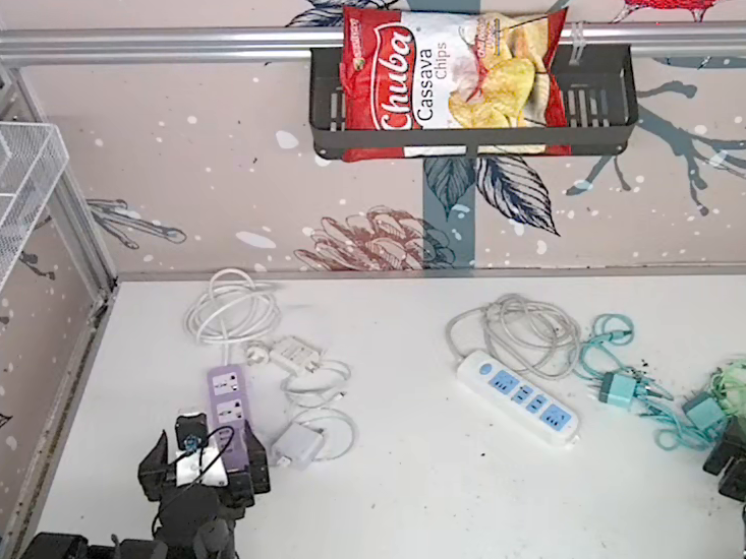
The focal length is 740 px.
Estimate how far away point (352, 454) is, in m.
1.021
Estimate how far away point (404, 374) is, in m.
1.091
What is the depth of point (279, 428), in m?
1.041
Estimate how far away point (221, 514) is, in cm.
72.4
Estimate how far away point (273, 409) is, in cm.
107.7
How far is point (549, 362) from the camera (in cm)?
112.7
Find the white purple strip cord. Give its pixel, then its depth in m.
(241, 311), 1.191 m
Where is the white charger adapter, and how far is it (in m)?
(296, 350), 1.111 m
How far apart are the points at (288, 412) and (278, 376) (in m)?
0.067
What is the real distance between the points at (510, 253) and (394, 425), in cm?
40.1
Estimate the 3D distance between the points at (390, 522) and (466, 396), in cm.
23.1
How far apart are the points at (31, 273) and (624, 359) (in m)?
0.898
